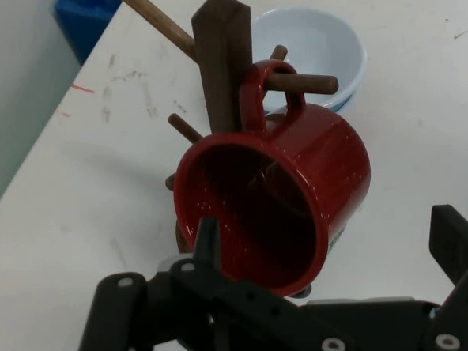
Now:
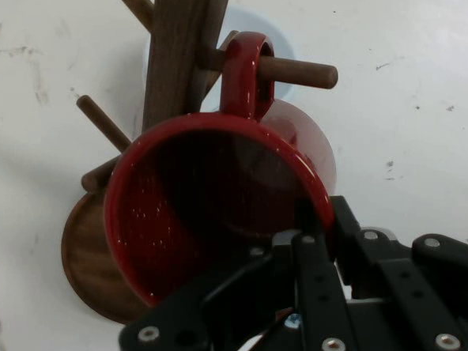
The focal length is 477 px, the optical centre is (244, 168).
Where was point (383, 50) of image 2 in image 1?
[460, 18]
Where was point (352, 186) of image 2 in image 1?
[435, 156]
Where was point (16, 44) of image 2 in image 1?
[127, 71]
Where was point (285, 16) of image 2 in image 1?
[356, 3]
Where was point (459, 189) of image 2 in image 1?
out of view
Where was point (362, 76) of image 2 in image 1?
[439, 47]
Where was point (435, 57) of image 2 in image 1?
out of view
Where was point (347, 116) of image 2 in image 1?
[425, 89]
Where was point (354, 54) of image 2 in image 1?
[429, 27]
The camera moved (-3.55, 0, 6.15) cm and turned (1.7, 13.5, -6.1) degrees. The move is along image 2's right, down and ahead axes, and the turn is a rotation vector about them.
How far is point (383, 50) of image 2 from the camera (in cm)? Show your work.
Same point in image 1: (460, 18)
Lens distortion: small
With the camera's turn undone = (460, 18) rotated by (-1.7, -13.5, 6.1) degrees = (347, 60)
Parallax in x = 347 - 383 = -36 px
Pixels from centre = 347 - 244 = 103 px
Depth = (focal length * move right - pixels from centre * move ahead) / parallax = (477 * (-3.55) - 103 * 6.15) / (-36) = (-1693.35 - 633.45) / (-36) = -2326.8 / (-36) = 64.6 cm
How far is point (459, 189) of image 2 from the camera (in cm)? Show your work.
Same point in image 1: out of view, so can't triangulate
Estimated depth: about 56.2 cm
